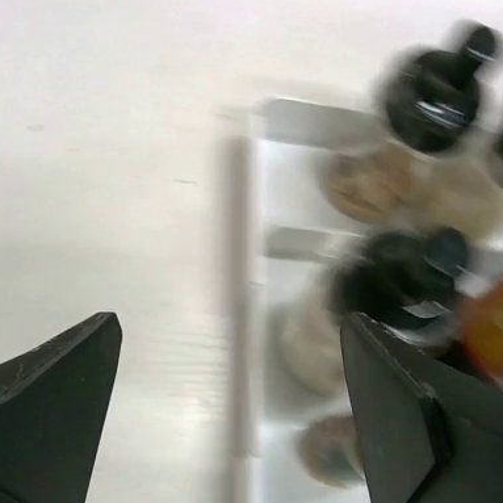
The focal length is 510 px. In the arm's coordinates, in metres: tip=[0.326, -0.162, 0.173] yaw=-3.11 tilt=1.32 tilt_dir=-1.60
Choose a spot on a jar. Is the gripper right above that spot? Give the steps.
Jar: at (431, 101)
Going straight down, the gripper lands at: (173, 412)
Error right in the image ≈ 0.116 m
Error up in the image ≈ 0.143 m
Image right, in the arm's axes = (cos(yaw), sin(yaw)) = (cos(-3.11), sin(-3.11)) = (-1.000, -0.032)
Image up, in the arm's axes = (-sin(yaw), cos(yaw)) = (0.032, -1.000)
Move = error right × image right + error up × image up = 0.116 × (-1.000, -0.032) + 0.143 × (0.032, -1.000) = (-0.111, -0.147) m
Target = tip + move = (0.326, -0.162) + (-0.111, -0.147) = (0.215, -0.309) m
Distance to move = √((-0.111)² + (-0.147)²) = 0.184 m
Lined up (within 0.02 m)? 0.184 ≥ 0.02, so no
